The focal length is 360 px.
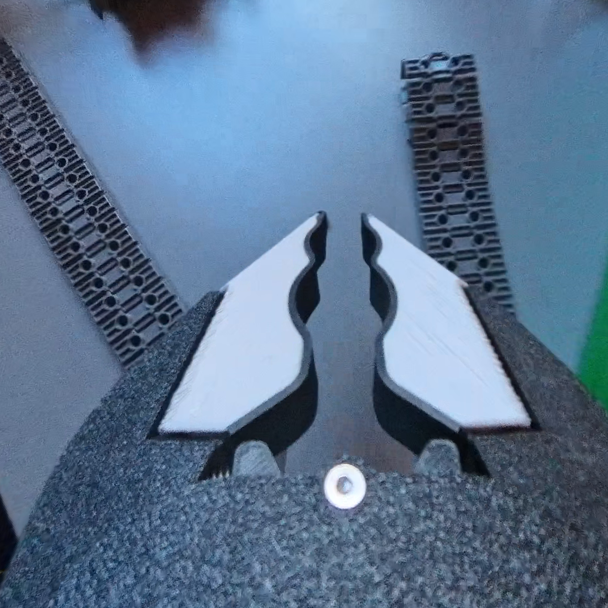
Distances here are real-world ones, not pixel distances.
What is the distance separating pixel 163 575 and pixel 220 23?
0.882 feet

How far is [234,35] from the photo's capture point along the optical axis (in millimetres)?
211

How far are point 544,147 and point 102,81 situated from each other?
0.862 ft

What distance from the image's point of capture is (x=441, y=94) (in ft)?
0.550

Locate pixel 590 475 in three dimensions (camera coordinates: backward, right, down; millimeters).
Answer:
(-56, 46, 27)

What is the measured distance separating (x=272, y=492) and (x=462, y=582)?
0.026m

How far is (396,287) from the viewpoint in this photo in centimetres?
9.4

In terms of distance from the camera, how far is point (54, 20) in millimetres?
230

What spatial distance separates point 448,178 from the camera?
17.3 cm

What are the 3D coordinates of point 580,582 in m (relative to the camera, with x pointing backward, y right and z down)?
(-0.044, 0.033, 0.033)

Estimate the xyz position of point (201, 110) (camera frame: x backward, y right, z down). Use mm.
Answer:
(-207, -59, -116)

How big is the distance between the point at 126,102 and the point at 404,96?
16.5cm

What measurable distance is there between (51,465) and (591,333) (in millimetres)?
258

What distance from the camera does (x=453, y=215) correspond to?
171 millimetres

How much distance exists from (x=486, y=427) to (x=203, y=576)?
1.86 inches

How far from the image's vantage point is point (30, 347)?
0.203 m

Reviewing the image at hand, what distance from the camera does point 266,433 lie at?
7.2 centimetres

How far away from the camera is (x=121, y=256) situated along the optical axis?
0.656ft
